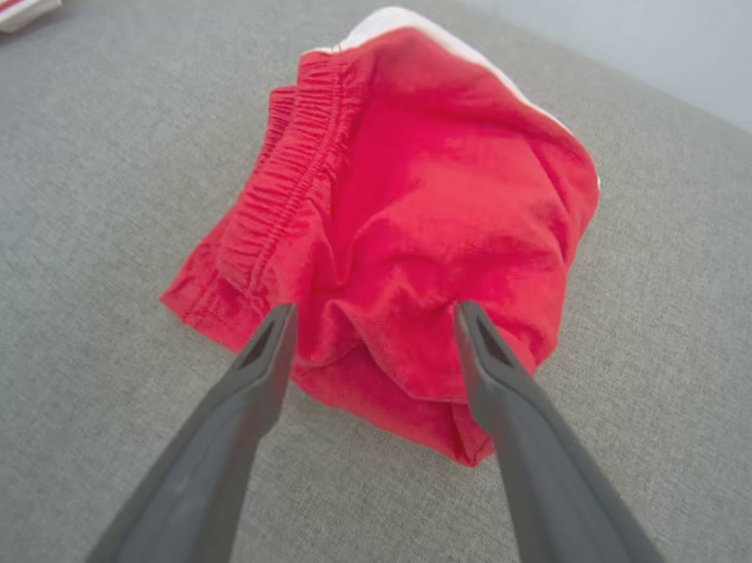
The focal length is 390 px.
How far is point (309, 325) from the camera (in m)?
0.149
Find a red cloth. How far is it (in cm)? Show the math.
Location: (415, 207)
Edges: (317, 398), (494, 69)
Span in the image = √((494 − 317)² + (398 − 69)²) = 374 px
Actual span ≈ 15.0 cm
Depth = focal length × actual span / span in the image = 390 × 15.0 / 374 = 15.6 cm
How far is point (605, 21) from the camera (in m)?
0.383
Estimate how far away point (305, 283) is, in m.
0.146
